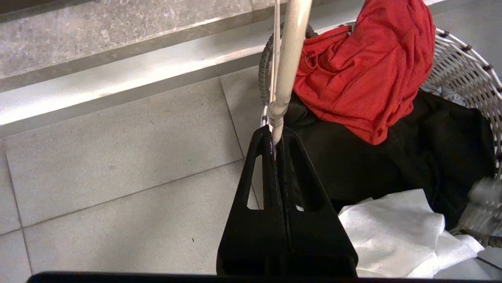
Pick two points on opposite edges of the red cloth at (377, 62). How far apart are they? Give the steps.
Real span ≈ 15.5 cm
Endpoints: (319, 36), (421, 83)
Apparent span = √((421 - 319)² + (83 - 36)²) = 112 px
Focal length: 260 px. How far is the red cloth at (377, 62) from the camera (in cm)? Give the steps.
Distance from the camera = focal length · real span / apparent span = 260 · 15.5 / 112 = 36.0 cm
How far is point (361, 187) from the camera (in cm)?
37.2
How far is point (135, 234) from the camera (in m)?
0.67
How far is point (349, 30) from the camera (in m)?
0.37
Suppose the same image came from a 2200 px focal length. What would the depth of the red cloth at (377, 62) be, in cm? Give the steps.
Distance from the camera = focal length · real span / apparent span = 2200 · 15.5 / 112 = 304.5 cm
